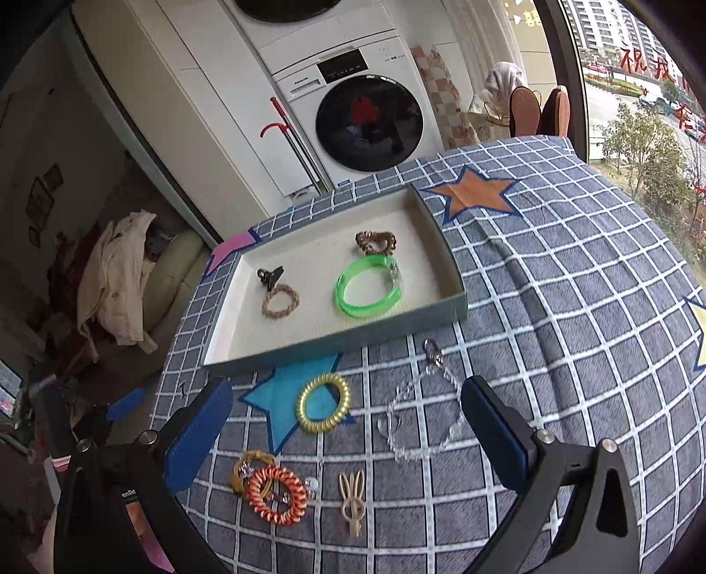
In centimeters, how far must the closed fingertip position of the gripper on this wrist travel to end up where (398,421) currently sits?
9.2

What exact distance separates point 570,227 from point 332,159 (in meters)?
1.169

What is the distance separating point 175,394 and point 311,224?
0.326 metres

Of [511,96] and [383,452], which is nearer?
[383,452]

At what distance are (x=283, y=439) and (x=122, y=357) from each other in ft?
4.506

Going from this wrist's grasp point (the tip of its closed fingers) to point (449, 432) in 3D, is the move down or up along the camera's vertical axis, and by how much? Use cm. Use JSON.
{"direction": "down", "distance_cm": 5.8}

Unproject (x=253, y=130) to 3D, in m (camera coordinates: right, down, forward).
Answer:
(-0.439, -0.813, 1.051)

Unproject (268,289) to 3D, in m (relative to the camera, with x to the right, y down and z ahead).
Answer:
(-0.103, -0.017, 0.355)

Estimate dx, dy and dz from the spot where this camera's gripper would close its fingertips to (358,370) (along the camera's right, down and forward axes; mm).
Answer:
(10, 24, 108)

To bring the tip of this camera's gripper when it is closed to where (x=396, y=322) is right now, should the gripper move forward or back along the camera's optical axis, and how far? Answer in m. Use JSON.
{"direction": "forward", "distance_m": 0.091}

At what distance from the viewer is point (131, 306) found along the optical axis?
2.874ft

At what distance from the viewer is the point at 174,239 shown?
42.48 inches

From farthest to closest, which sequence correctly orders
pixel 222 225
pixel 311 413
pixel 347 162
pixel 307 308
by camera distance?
pixel 347 162, pixel 222 225, pixel 307 308, pixel 311 413

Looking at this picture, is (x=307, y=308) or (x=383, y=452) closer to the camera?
(x=383, y=452)

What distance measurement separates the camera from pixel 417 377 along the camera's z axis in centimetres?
20.9

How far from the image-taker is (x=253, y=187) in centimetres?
102.1

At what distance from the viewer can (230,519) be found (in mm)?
178

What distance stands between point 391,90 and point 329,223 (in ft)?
3.272

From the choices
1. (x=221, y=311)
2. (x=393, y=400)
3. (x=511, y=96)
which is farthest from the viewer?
(x=511, y=96)

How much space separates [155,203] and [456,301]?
140.2cm

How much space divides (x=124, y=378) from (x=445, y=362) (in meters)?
1.671

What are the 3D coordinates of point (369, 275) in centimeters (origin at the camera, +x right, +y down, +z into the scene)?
(2.7, -3.0, 30.2)

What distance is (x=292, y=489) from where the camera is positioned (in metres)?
0.175

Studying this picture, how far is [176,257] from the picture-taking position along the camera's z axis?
97.5 cm

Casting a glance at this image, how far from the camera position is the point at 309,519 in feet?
0.532

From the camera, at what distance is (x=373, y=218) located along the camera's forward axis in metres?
0.373

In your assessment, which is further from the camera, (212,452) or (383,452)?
(212,452)
